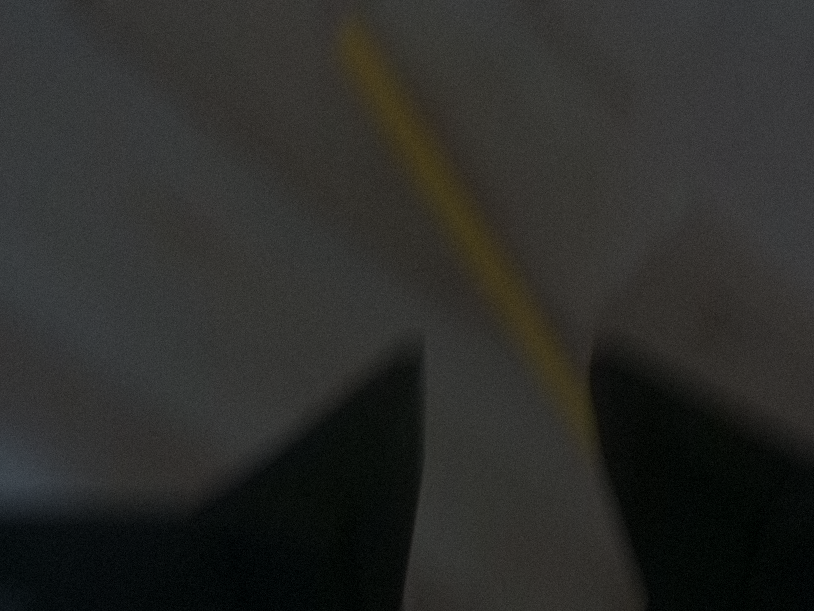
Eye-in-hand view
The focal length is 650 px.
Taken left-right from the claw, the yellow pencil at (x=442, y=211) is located 0.01 meters left.
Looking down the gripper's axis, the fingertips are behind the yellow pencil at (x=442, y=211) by 0.06 meters.
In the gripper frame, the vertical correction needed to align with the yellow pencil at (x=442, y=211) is 0.01 meters up.
